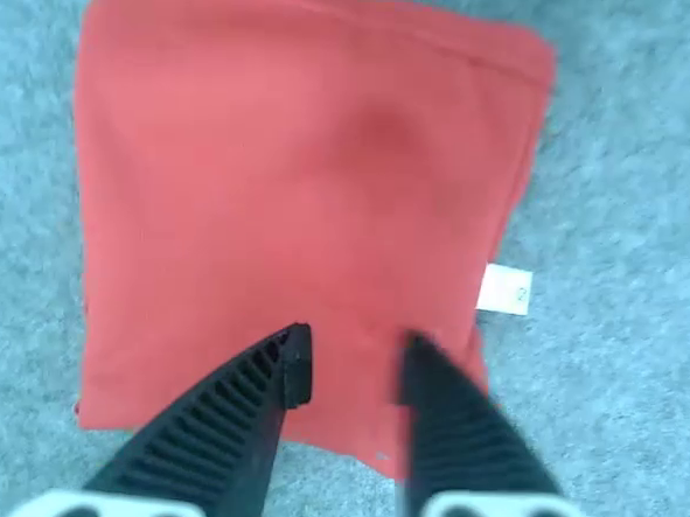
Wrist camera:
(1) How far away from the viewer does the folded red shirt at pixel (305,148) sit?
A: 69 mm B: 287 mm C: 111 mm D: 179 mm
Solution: D
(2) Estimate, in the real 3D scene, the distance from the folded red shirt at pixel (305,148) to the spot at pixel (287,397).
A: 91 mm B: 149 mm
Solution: A
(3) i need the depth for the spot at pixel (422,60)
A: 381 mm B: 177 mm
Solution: B
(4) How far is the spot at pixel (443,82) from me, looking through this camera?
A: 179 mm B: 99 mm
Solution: A
